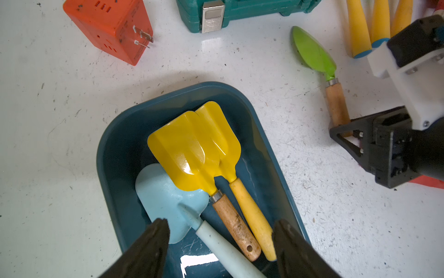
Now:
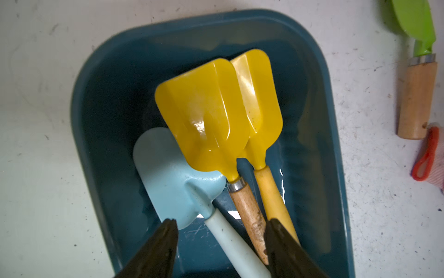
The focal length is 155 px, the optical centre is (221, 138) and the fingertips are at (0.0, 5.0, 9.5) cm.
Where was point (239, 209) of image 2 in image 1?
[220, 215]
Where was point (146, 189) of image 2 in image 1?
[146, 212]
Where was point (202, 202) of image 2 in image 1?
[191, 216]
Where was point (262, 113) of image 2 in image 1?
[225, 140]
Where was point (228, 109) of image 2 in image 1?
[200, 142]
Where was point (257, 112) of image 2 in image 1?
[222, 140]
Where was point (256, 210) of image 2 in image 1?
[235, 214]
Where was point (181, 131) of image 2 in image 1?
[168, 163]
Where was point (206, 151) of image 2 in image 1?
[189, 175]
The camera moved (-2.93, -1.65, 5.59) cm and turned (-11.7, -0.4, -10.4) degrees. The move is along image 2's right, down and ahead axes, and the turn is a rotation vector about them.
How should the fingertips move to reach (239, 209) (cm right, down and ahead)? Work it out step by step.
Match in image 1: (220, 215)
Lens distortion: small
With the camera's turn undone = (220, 215) rotated by (11.7, 0.4, 10.4) degrees = (211, 178)
Parallax in y = 178 - 209 = -31 px
Pixels from centre = 178 - 138 = 40 px
Depth = (focal length * move down - pixels from centre * move ahead) / parallax = (155 * (-1.65) - 40 * 5.59) / (-31) = (-255.75 - 223.6) / (-31) = -479.35 / (-31) = 15.5 cm
Right of the camera ~ 1.8 cm
Down from the camera ~ 6.6 cm
Offset = (right, down, depth) - fingertips = (1.8, 6.6, 15.5) - (0.0, 5.0, 9.5) = (1.8, 1.6, 6.0) cm
Is that point where the fingertips would close? no
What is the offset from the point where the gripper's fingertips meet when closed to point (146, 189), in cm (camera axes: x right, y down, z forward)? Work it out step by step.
Match in image 1: (146, 212)
Lens distortion: small, but non-square pixels can throw off triangulation
Depth ~ 14.4 cm
Right of the camera ~ -7.0 cm
Down from the camera ~ 4.5 cm
Offset = (right, down, depth) - fingertips = (-7.0, 4.5, 14.4) - (0.0, 5.0, 9.5) = (-7.0, -0.5, 4.9) cm
Is that point where the fingertips would close? no
